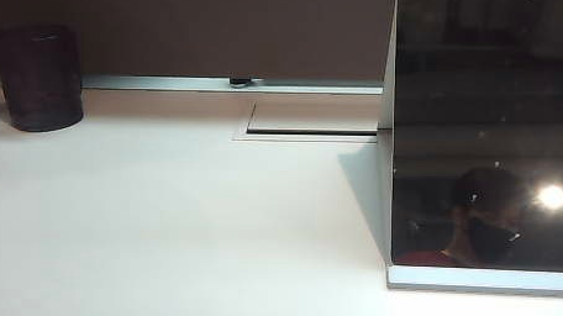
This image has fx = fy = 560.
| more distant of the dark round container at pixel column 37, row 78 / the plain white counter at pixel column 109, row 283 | the dark round container |
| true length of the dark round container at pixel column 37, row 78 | 114 mm |
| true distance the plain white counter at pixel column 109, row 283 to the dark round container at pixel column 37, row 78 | 310 mm |
